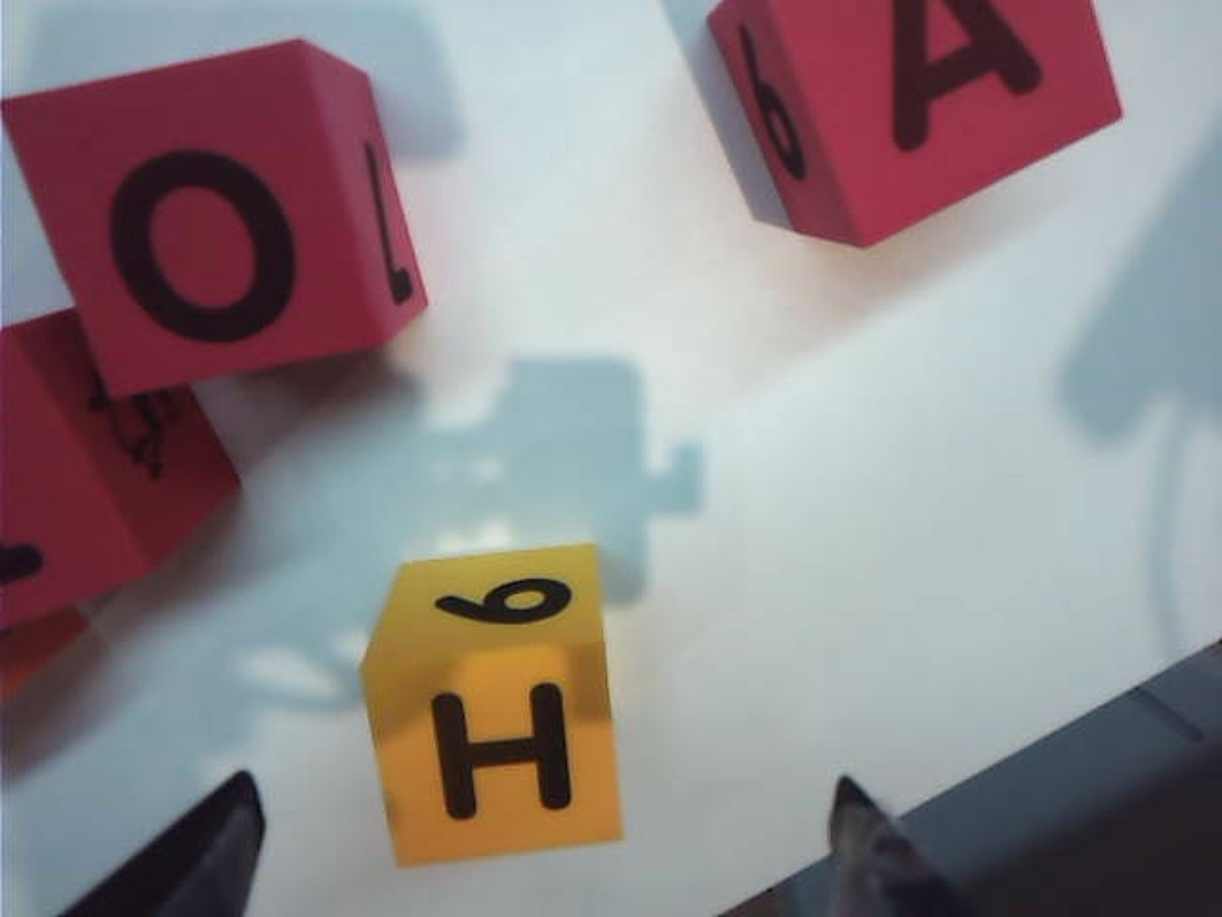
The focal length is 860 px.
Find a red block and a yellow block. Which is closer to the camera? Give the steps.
Red block: pixel (214, 191), depth ≈ 14.3 cm
Yellow block: pixel (485, 658), depth ≈ 17.4 cm
Depths: 14.3 < 17.4
Closer: red block
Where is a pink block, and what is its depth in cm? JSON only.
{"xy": [107, 482], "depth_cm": 15.9}
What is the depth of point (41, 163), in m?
0.140
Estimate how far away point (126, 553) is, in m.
0.162
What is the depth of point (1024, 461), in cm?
22.4
